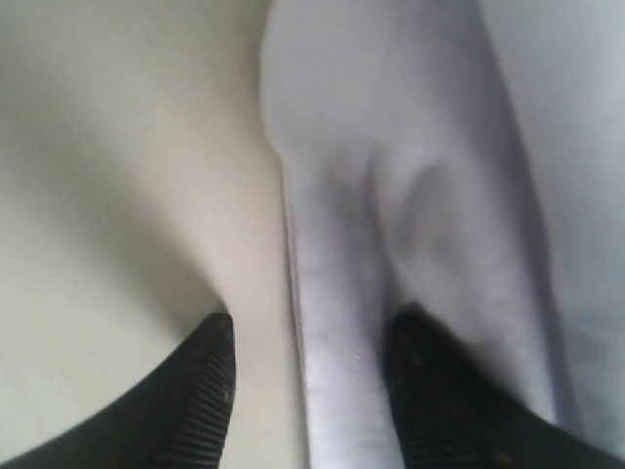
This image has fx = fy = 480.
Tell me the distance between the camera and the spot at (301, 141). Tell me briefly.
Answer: 3.8 inches or so.
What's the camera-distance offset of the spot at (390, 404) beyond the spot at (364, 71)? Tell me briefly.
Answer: Close to 1.0 inches.
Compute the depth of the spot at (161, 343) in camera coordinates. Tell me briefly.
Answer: Looks like 4.4 inches.
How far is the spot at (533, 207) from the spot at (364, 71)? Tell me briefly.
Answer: Just about 1.8 inches.
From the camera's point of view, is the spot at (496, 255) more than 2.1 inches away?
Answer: yep
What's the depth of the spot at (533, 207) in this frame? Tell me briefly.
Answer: Estimated at 4.0 inches.
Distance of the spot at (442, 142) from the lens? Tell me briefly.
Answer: Its depth is about 3.8 inches.
